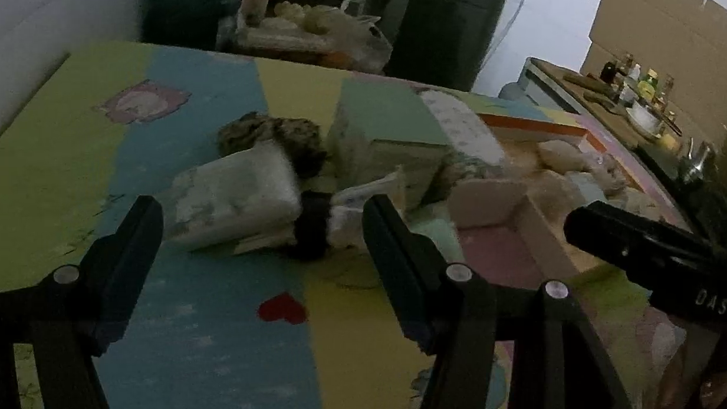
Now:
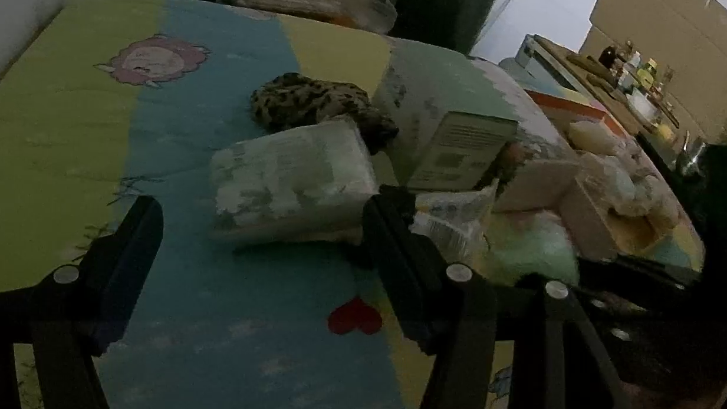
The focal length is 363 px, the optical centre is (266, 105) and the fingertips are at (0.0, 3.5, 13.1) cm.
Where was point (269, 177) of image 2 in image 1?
[212, 193]
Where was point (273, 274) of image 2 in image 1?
[219, 270]
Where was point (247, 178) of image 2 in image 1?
[197, 194]
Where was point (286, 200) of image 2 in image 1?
[224, 209]
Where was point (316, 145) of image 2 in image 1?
[248, 165]
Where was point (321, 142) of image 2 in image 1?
[252, 163]
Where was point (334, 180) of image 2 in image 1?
[259, 191]
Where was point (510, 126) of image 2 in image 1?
[439, 150]
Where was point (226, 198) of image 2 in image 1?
[181, 210]
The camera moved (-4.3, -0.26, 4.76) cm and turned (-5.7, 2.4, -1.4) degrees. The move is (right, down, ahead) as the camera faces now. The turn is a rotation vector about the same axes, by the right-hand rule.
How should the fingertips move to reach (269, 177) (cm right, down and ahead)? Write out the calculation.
Match in image 1: (212, 193)
Lens distortion: small
Without the rotation = (212, 193) rotated by (5.7, -2.4, 1.4) degrees = (196, 155)
Disparity in x = 196 − 269 = -73 px
Pixels from centre = 196 − 266 = -70 px
Depth = (focal length × move right − pixels from centre × move ahead) / disparity = (363 × (-4.3) − (-70) × 4.76) / (-73) = (-1560.9 − (-333.2)) / (-73) = -1227.7 / (-73) = 16.8 cm
Right of the camera = (x − centre x) × depth / focal length = (269 − 266) × 16.8 / 363 = 0.1 cm
Down from the camera = (y − centre y) × depth / focal length = (177 − 105) × 16.8 / 363 = 3.3 cm
Offset = (right, down, depth) − fingertips = (0.1, 3.3, 16.8) − (0.0, 3.5, 13.1) = (0.1, -0.2, 3.7) cm
Would the fingertips close on that exact spot? no
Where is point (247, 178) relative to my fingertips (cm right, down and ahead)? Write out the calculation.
Match in image 1: (197, 194)
Lens distortion: small
Without the rotation = (197, 194) rotated by (5.7, -2.4, 1.4) degrees = (181, 155)
Disparity in x = 181 − 247 = -66 px
Pixels from centre = 181 − 266 = -85 px
Depth = (focal length × move right − pixels from centre × move ahead) / disparity = (363 × (-4.3) − (-85) × 4.76) / (-66) = (-1560.9 − (-404.6)) / (-66) = -1156.3 / (-66) = 17.5 cm
Right of the camera = (x − centre x) × depth / focal length = (247 − 266) × 17.5 / 363 = -0.9 cm
Down from the camera = (y − centre y) × depth / focal length = (178 − 105) × 17.5 / 363 = 3.5 cm
Offset = (right, down, depth) − fingertips = (-0.9, 3.5, 17.5) − (0.0, 3.5, 13.1) = (-0.9, 0.0, 4.4) cm
Would the fingertips close on that exact spot? no
